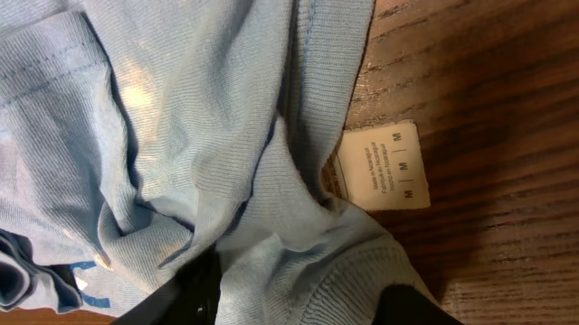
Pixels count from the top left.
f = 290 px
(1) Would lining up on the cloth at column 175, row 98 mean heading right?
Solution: No.
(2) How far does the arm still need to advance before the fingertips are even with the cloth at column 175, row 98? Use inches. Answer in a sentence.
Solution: The fingertips would draw level with the cloth at column 175, row 98 after a forward move of 0.5in.
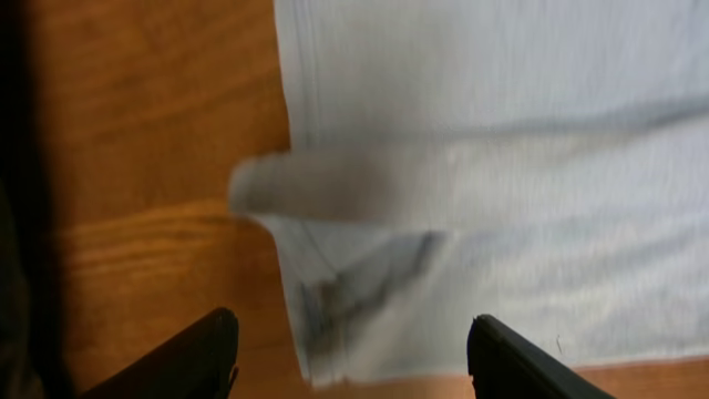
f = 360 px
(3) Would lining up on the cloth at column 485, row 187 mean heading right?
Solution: Yes.
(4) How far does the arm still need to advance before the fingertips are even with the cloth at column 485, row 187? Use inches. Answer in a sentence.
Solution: The fingertips would draw level with the cloth at column 485, row 187 after a forward move of 2.7in.
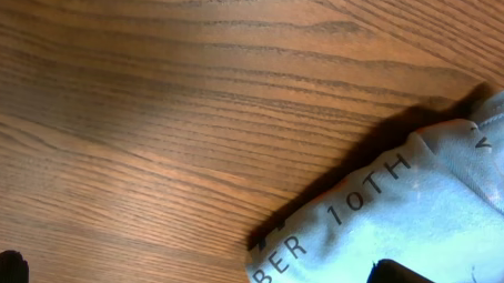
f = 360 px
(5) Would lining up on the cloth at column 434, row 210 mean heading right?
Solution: Yes.
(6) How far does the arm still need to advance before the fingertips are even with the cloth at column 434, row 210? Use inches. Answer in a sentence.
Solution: The fingertips would draw level with the cloth at column 434, row 210 after a forward move of 4.6in.
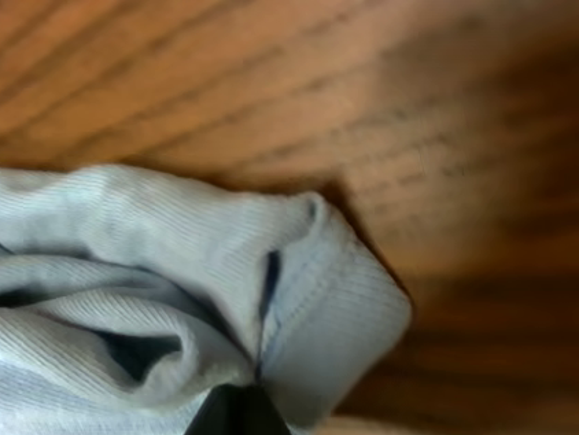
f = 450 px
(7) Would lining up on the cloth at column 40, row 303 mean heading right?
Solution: No.
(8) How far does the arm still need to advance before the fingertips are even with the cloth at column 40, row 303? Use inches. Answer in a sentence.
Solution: The fingertips would draw level with the cloth at column 40, row 303 after a forward move of 0.5in.
